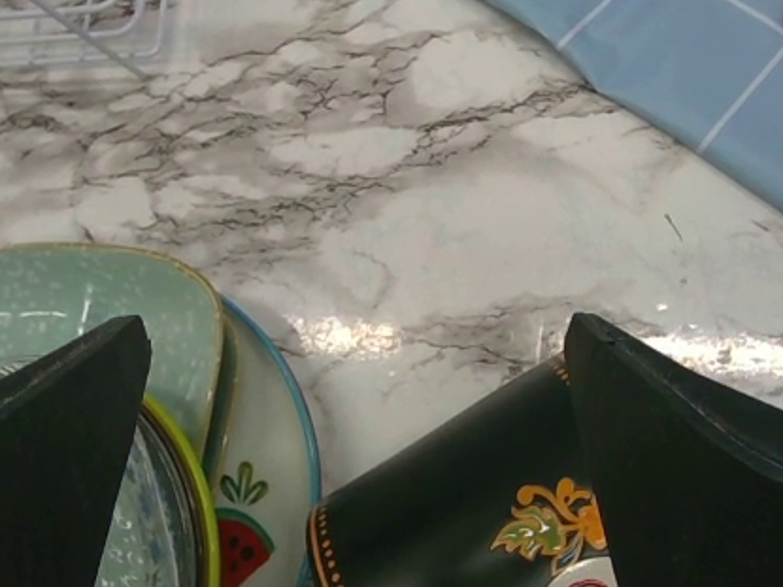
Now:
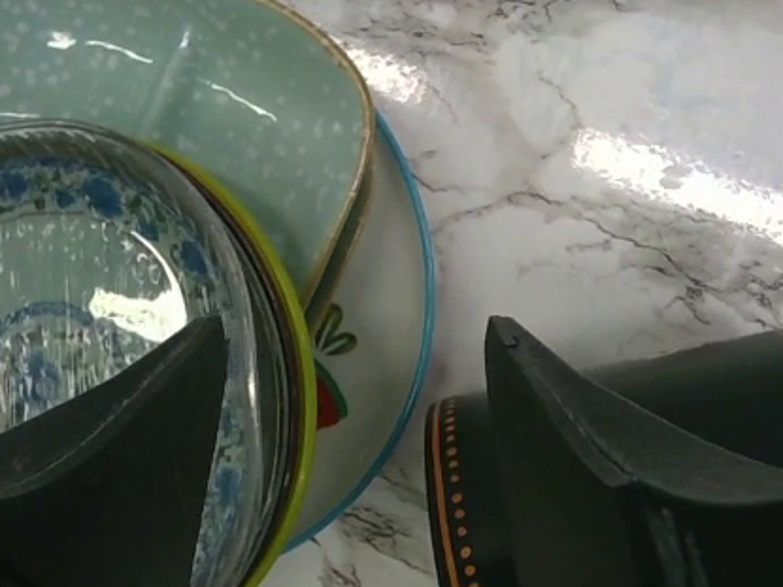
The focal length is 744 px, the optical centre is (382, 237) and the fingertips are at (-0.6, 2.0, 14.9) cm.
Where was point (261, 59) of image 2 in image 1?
[141, 292]
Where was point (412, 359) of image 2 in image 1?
[306, 484]
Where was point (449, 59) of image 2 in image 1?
[289, 260]
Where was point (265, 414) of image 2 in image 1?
[177, 542]
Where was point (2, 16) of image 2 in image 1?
out of view
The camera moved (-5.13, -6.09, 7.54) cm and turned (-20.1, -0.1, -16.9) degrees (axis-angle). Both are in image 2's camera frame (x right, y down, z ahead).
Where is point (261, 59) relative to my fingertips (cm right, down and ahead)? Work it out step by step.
In image 1: (141, 292)
Lens distortion: small
Corrected for the turn = (141, 292) rotated by (20.1, 0.1, 16.9) degrees = (164, -49)
Disparity in y = -49 - 59 = -108 px
Pixels from centre = -49 - 237 = -286 px
Depth = (focal length · move down - pixels from centre · move ahead) / disparity = (744 · (-6.09) - (-286) · 7.54) / (-108) = (-4530.96 - (-2156.44)) / (-108) = -2374.52 / (-108) = 22.0 cm
Right of the camera = (x - centre x) · depth / focal length = (261 - 382) · 22.0 / 744 = -3.6 cm
Down from the camera = (y - centre y) · depth / focal length = (59 - 237) · 22.0 / 744 = -5.3 cm
From the fingertips = (right, down, depth) - fingertips = (-3.6, -5.3, 22.0) - (-0.6, 2.0, 14.9) = (-3.0, -7.3, 7.1) cm
Between the fingers? no
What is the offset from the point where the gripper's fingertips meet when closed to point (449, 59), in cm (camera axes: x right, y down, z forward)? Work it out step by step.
In image 1: (289, 260)
Lens distortion: small
Corrected for the turn = (289, 260) rotated by (20.1, 0.1, 16.9) degrees = (322, -36)
Disparity in x = 322 - 449 = -127 px
Pixels from centre = 322 - 382 = -60 px
Depth = (focal length · move right - pixels from centre · move ahead) / disparity = (744 · (-5.13) - (-60) · 7.54) / (-127) = (-3816.72 - (-452.4)) / (-127) = -3364.32 / (-127) = 26.5 cm
Right of the camera = (x - centre x) · depth / focal length = (449 - 382) · 26.5 / 744 = 2.4 cm
Down from the camera = (y - centre y) · depth / focal length = (59 - 237) · 26.5 / 744 = -6.3 cm
From the fingertips = (right, down, depth) - fingertips = (2.4, -6.3, 26.5) - (-0.6, 2.0, 14.9) = (3.0, -8.3, 11.6) cm
Between the fingers? no
